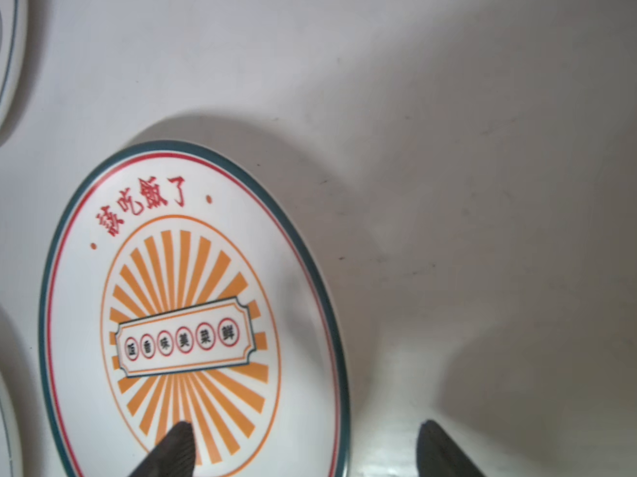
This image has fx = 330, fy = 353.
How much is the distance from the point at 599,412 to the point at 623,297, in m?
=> 0.029 m
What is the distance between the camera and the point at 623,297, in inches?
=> 3.4 in
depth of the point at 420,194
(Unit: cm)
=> 10.8 cm
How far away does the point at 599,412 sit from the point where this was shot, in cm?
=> 8.9 cm
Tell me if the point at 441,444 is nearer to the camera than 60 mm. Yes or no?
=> No
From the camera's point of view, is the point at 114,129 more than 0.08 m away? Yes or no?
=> Yes
